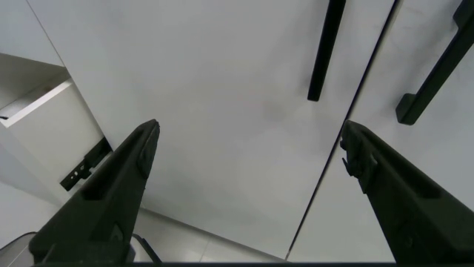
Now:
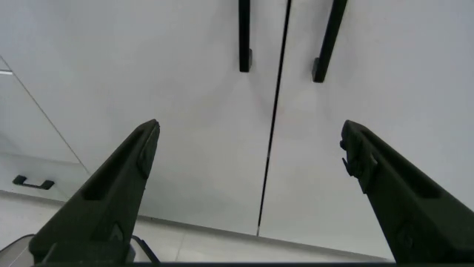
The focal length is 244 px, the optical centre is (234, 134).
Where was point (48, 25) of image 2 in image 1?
[99, 29]
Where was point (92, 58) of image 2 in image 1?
[140, 66]
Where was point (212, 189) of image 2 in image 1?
[247, 208]
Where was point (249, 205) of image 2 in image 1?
[283, 230]
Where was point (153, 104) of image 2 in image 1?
[198, 119]
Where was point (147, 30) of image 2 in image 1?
[205, 43]
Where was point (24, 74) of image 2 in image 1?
[71, 74]
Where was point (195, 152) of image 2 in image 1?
[235, 171]
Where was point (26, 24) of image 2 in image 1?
[78, 26]
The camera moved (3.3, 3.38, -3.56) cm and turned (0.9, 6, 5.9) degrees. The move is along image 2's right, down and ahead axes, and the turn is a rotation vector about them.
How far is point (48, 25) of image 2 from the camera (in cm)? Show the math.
Same point in image 1: (99, 29)
Lens distortion: small
With the camera's turn undone = (99, 29) rotated by (-0.9, -6, -5.9) degrees = (54, 43)
Shift in y = 43 - 25 = 18 px
Pixels from centre = 43 - 134 = -91 px
Depth = (focal length * move down - pixels from centre * move ahead) / shift = (244 * 3.38 - (-91) * (-3.56)) / 18 = (824.72 - 323.96) / 18 = 500.76 / 18 = 27.8 cm
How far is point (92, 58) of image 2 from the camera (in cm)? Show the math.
Same point in image 1: (140, 66)
Lens distortion: small
With the camera's turn undone = (140, 66) rotated by (-0.9, -6, -5.9) degrees = (103, 79)
Shift in y = 79 - 58 = 21 px
Pixels from centre = 79 - 134 = -55 px
Depth = (focal length * move down - pixels from centre * move ahead) / shift = (244 * 3.38 - (-55) * (-3.56)) / 21 = (824.72 - 195.8) / 21 = 628.92 / 21 = 29.9 cm
